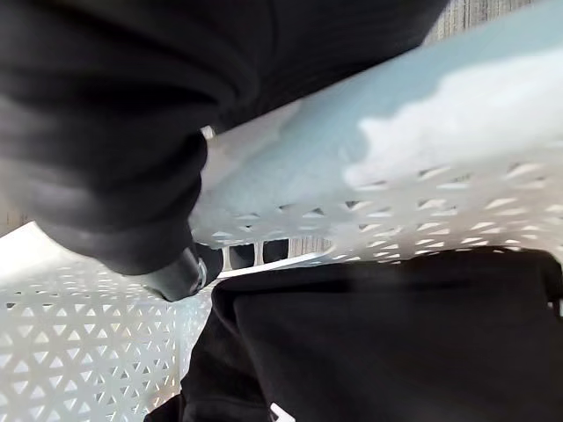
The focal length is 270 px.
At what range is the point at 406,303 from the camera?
127 millimetres

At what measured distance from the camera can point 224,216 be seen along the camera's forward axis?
80mm

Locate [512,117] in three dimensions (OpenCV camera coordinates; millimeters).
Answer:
(42, -18, 46)

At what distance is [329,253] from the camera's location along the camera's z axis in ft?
0.389

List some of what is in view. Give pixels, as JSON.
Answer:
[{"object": "black garment", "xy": [378, 344]}]

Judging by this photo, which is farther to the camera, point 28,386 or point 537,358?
point 28,386

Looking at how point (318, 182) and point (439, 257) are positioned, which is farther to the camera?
point (439, 257)

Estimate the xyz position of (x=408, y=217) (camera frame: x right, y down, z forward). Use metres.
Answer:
(0.042, -0.001, 0.082)

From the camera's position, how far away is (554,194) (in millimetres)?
70

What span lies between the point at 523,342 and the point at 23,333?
28.1 centimetres

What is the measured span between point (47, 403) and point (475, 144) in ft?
0.861

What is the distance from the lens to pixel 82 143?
37mm

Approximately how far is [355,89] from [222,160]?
1.39 inches

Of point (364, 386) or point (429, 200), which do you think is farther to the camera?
point (364, 386)

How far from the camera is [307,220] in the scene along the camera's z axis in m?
0.081

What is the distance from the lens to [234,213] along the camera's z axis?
0.076 m

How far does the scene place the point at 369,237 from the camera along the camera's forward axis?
10.0 cm

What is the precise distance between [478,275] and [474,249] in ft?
0.042
